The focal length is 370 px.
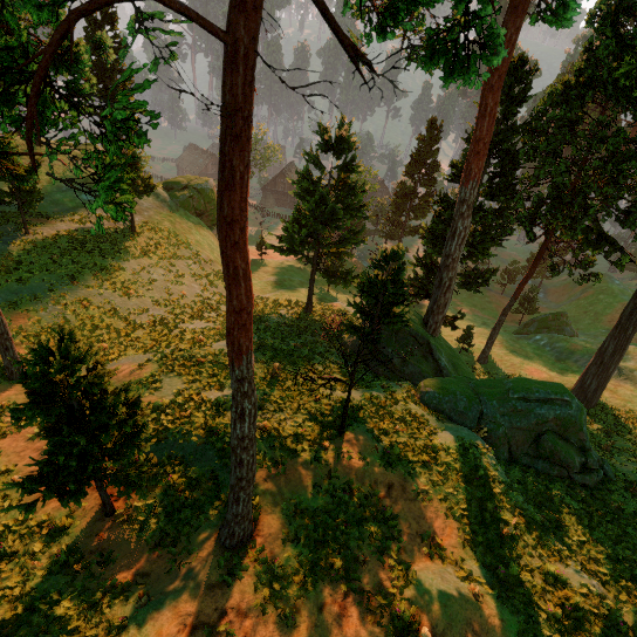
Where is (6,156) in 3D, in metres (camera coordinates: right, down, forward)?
(-13.29, -6.87, 16.44)

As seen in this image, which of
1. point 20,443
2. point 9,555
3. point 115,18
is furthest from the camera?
point 115,18

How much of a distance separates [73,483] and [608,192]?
32.2 m

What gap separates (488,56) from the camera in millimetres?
5962

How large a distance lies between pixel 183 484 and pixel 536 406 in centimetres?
1663

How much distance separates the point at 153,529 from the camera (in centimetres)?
1010

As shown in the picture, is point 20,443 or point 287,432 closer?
point 287,432

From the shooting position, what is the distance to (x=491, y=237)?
99.5 ft

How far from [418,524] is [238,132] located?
11404mm

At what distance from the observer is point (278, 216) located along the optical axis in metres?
80.2

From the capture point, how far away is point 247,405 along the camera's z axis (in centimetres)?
722

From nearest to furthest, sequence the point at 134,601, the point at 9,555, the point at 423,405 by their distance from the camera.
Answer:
1. the point at 134,601
2. the point at 9,555
3. the point at 423,405

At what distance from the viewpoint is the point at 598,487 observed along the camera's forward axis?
57.4 feet

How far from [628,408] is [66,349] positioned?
130 feet

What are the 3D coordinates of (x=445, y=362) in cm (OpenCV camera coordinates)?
(902, 316, 2636)

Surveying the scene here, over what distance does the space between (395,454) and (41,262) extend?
82.8 feet

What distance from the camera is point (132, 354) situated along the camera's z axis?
19.9m

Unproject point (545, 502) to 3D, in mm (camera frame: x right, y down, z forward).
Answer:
(9426, 7688, 15150)

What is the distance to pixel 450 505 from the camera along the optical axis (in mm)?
12047

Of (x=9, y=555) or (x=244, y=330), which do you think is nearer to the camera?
(x=244, y=330)

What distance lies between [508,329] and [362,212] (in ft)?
102

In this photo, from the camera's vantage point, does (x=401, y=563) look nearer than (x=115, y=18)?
Yes

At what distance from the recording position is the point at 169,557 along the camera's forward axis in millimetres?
9491
